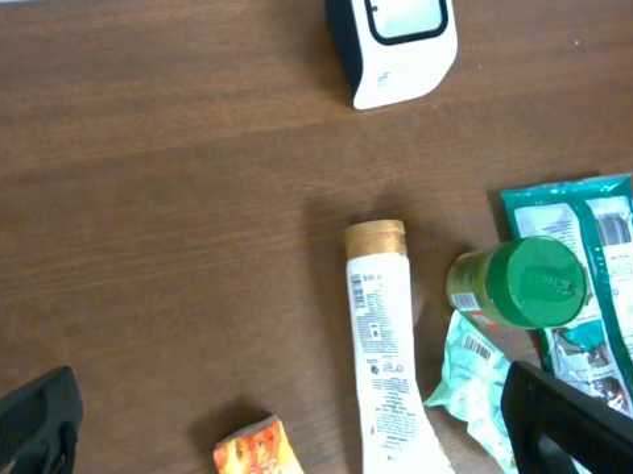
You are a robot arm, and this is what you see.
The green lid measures 7.2 cm across.
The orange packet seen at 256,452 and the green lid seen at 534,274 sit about 23.4 cm from each other.
